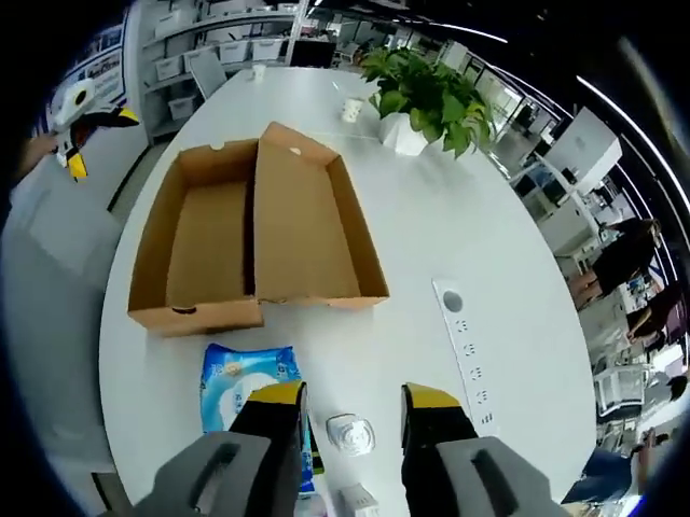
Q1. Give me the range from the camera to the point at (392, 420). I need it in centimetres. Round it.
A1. Approximately 25 centimetres.

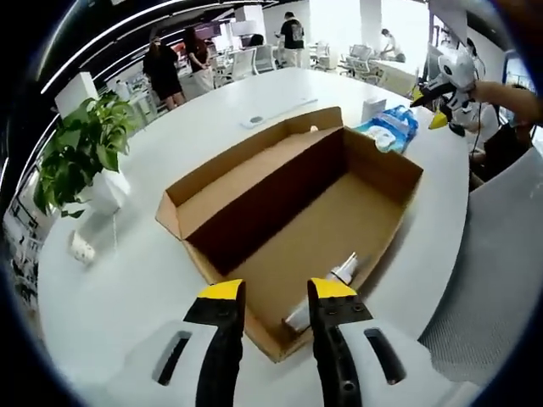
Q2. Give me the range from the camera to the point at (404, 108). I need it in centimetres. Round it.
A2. Approximately 38 centimetres.

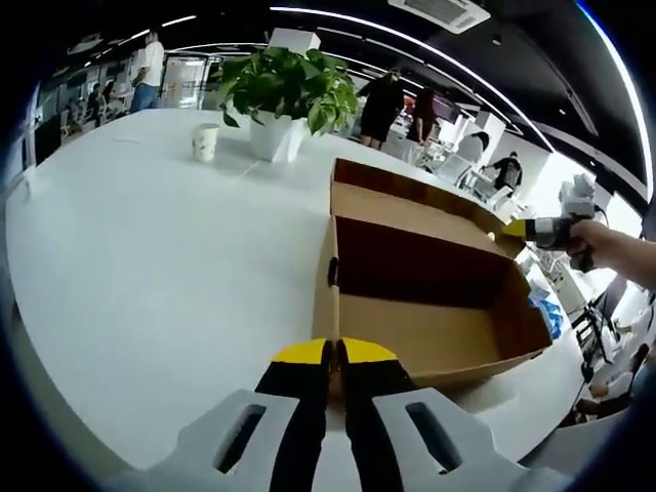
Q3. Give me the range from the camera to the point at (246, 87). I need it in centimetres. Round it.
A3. Approximately 35 centimetres.

